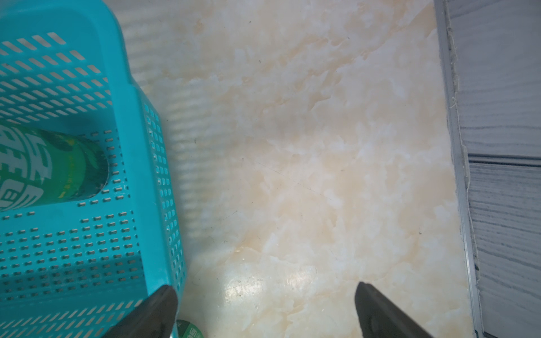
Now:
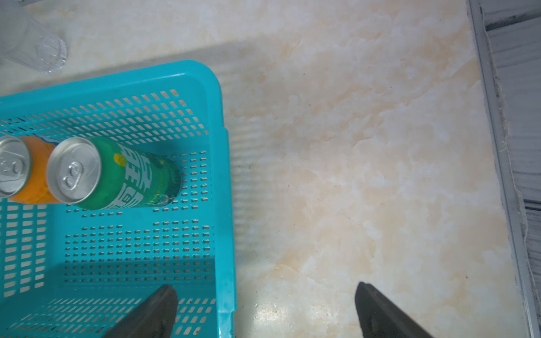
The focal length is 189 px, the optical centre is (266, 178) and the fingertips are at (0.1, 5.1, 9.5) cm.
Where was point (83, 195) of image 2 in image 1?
out of view
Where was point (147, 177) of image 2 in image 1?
[43, 164]
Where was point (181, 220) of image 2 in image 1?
[117, 213]
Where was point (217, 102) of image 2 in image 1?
[116, 49]
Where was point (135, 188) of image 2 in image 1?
[23, 180]
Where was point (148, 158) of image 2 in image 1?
[40, 138]
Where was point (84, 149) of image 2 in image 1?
out of view
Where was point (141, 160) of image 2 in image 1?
[27, 140]
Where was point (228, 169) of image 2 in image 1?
[145, 144]
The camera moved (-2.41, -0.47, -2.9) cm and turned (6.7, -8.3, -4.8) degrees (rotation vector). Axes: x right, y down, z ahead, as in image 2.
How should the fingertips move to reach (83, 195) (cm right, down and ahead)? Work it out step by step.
Same point in image 1: out of view, so can't triangulate
Depth by eye ≈ 16.3 cm
Right of the camera ≈ -15.8 cm
Down from the camera ≈ 1.3 cm
Offset = (right, down, depth) − fingertips = (-15.8, 1.3, 16.3) − (0.1, 5.1, 9.5) = (-15.9, -3.8, 6.8) cm
Between the fingers? no
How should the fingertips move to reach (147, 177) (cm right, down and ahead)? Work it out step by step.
Same point in image 1: (43, 164)
Lens distortion: small
With the camera's turn undone = (43, 164) rotated by (-6.7, 8.3, 4.8) degrees = (101, 172)
Shift in x = 101 − 147 = -46 px
Pixels from centre = 101 − 266 = -165 px
Depth = (focal length × move right − pixels from centre × move ahead) / shift = (189 × (-2.41) − (-165) × (-2.9)) / (-46) = (-455.49 − 478.5) / (-46) = -933.99 / (-46) = 20.3 cm
Right of the camera = (x − centre x) × depth / focal length = (147 − 266) × 20.3 / 189 = -12.8 cm
Down from the camera = (y − centre y) × depth / focal length = (177 − 178) × 20.3 / 189 = -0.1 cm
Offset = (right, down, depth) − fingertips = (-12.8, -0.1, 20.3) − (0.1, 5.1, 9.5) = (-12.9, -5.2, 10.8) cm
Between the fingers? no
